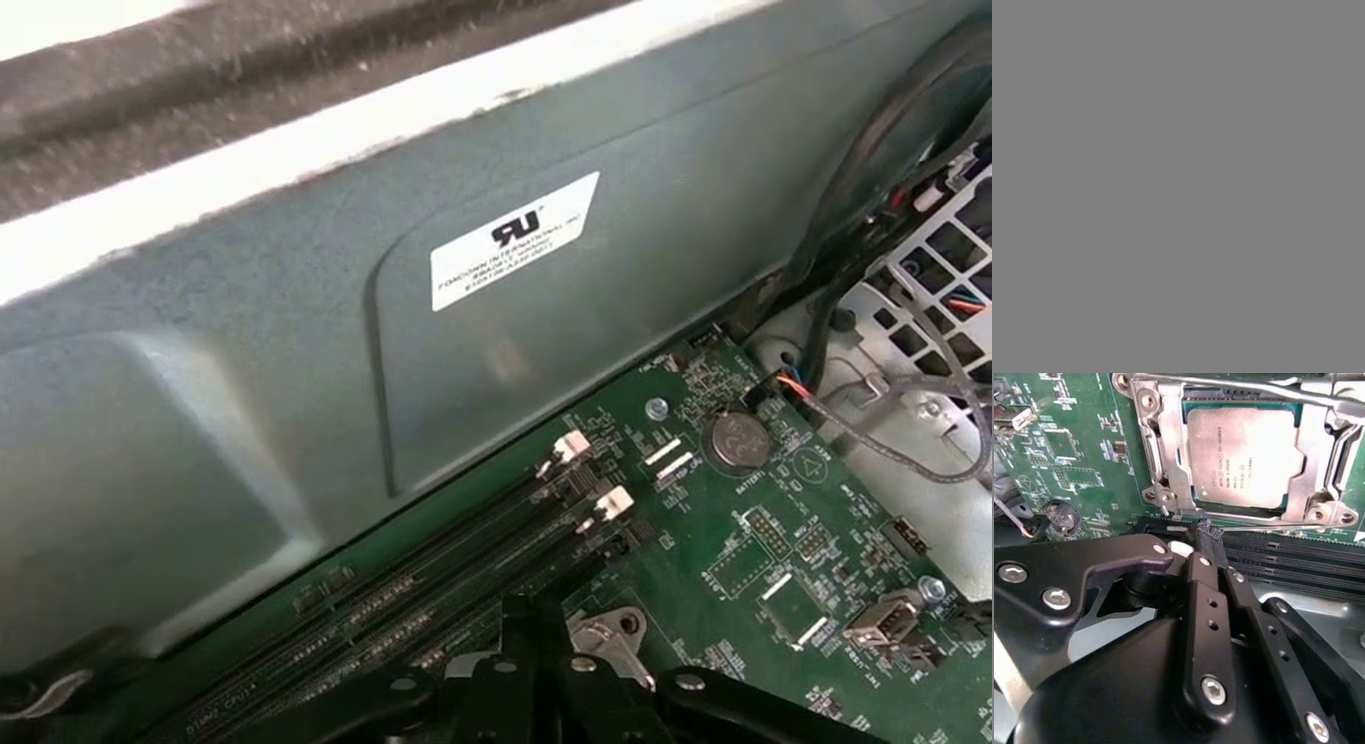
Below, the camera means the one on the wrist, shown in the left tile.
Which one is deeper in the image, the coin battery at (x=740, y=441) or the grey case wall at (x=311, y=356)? the coin battery
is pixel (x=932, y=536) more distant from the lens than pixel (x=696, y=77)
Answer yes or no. yes
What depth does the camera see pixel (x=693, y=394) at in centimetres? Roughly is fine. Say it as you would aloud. twenty-one centimetres
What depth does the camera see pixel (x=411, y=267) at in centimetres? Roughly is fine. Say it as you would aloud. eight centimetres
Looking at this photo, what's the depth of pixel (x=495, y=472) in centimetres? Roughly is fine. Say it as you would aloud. nineteen centimetres
